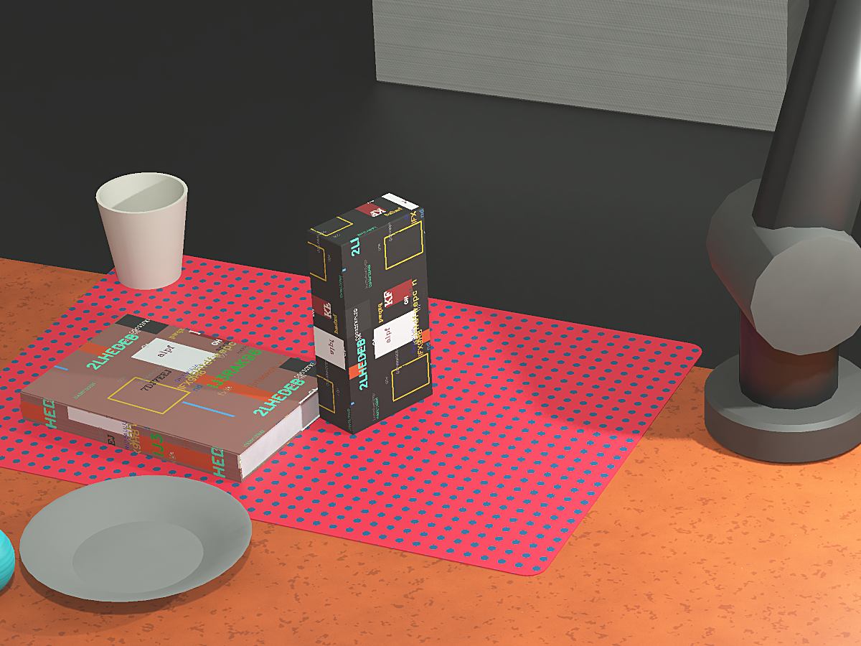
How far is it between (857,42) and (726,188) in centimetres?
231.0

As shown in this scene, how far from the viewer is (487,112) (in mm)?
4864

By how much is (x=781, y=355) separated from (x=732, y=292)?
0.061 m

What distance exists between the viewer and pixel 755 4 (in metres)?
4.666

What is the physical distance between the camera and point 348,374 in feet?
8.077

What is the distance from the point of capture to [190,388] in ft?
8.242

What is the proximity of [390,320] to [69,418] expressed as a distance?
269 millimetres

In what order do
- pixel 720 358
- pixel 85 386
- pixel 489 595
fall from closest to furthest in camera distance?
pixel 489 595 < pixel 85 386 < pixel 720 358

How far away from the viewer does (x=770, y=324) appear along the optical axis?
2.367 metres

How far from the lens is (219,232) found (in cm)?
454.4

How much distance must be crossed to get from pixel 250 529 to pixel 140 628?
0.122 m

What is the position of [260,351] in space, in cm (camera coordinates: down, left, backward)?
(2.3, 13.9, -256.1)

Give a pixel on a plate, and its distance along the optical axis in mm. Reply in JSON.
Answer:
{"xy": [135, 538], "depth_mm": 2364}

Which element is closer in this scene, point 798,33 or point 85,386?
point 85,386

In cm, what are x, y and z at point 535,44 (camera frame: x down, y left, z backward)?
(-42.9, -16.2, -483.8)

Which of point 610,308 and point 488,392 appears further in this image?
point 610,308

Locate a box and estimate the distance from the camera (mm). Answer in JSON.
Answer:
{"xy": [370, 312], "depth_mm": 2455}

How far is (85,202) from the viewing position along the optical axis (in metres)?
4.650

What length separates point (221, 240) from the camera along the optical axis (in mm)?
4522
